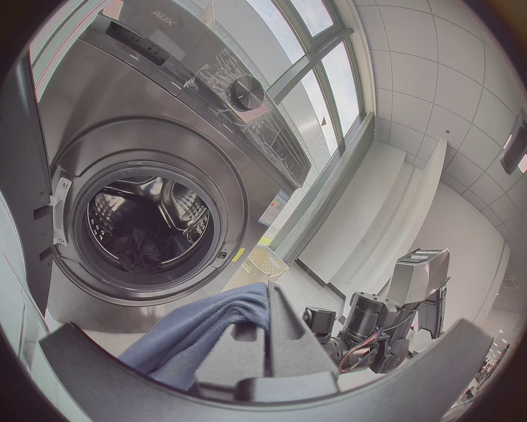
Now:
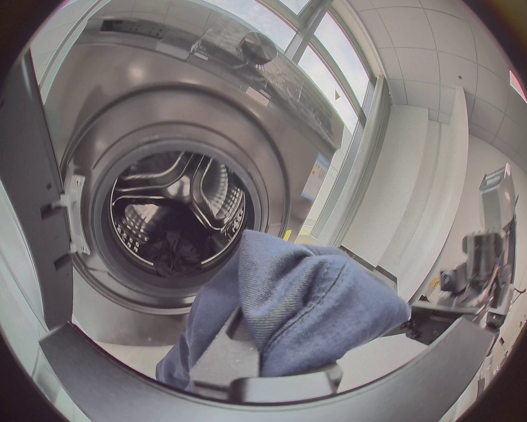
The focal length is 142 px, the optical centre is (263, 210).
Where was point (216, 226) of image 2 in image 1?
[180, 227]
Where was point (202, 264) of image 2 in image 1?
[162, 264]
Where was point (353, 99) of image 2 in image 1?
[338, 128]
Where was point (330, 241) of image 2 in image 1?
[287, 255]
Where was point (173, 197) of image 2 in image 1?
[143, 193]
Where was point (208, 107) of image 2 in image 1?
[189, 143]
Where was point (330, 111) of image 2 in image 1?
[300, 154]
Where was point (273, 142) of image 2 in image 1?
[240, 178]
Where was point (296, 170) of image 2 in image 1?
[256, 202]
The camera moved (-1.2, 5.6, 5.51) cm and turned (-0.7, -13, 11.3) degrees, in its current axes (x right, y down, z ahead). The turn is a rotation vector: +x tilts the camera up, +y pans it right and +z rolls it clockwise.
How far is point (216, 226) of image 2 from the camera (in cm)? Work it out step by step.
Same point in image 1: (180, 227)
Lens distortion: too large to triangulate
Depth by eye ≈ 57.2 cm
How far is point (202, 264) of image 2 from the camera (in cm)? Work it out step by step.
Same point in image 1: (162, 264)
Lens distortion: too large to triangulate
Depth by eye ≈ 34.9 cm
